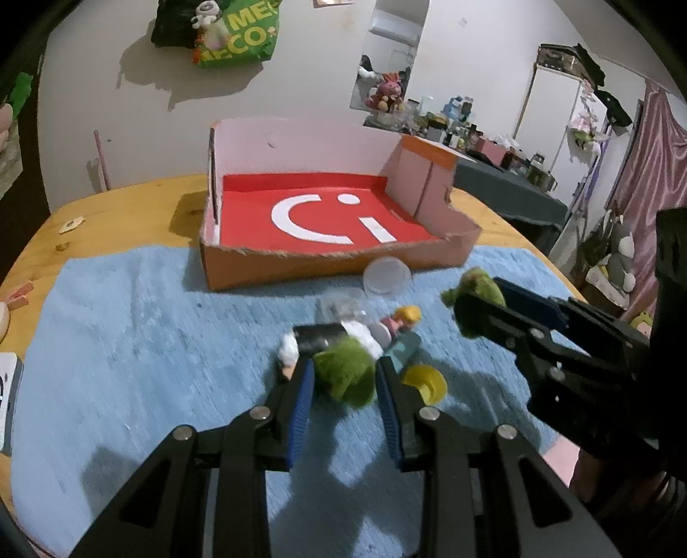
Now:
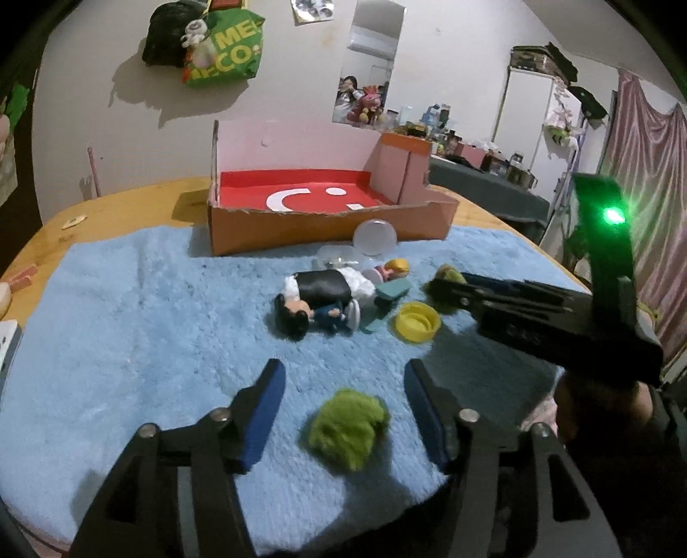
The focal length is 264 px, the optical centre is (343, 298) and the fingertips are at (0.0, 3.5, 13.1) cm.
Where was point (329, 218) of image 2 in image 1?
[337, 258]
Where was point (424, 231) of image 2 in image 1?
[440, 260]
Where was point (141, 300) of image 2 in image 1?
[135, 350]
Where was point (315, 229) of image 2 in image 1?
[321, 267]
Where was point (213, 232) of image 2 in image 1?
[207, 269]
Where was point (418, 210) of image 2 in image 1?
[436, 245]
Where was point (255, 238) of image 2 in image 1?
[253, 276]
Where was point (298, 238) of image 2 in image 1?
[301, 274]
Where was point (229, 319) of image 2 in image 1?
[225, 379]
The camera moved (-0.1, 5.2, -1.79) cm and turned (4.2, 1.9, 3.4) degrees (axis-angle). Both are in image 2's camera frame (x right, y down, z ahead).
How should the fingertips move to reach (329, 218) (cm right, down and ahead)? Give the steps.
Same point in image 1: (337, 258)
Lens distortion: small
With the camera's turn undone = (337, 258) rotated by (-4.2, -1.9, -3.4) degrees = (327, 278)
Disparity in y = 278 - 218 = 60 px
Pixels from centre = 278 - 298 = -20 px
Depth = (focal length × move down - pixels from centre × move ahead) / disparity = (264 × 5.2 - (-20) × (-1.79)) / 60 = (1372.8 - 35.8) / 60 = 1337 / 60 = 22.3 cm
Right of the camera ≈ -1.2 cm
Down from the camera ≈ -7.0 cm
From the fingertips = (right, down, depth) - fingertips = (-1.2, -7.0, 22.3) - (0.0, 3.5, 13.1) = (-1.2, -10.5, 9.2) cm
Would the fingertips close on that exact spot? no
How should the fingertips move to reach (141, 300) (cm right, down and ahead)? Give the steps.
Same point in image 1: (135, 350)
Lens distortion: too large to triangulate
Depth by eye ≈ 15.0 cm
Right of the camera ≈ -14.6 cm
Down from the camera ≈ 0.2 cm
From the fingertips = (right, down, depth) - fingertips = (-14.6, 0.2, 15.0) - (0.0, 3.5, 13.1) = (-14.6, -3.3, 1.9) cm
Would the fingertips close on that exact spot? no
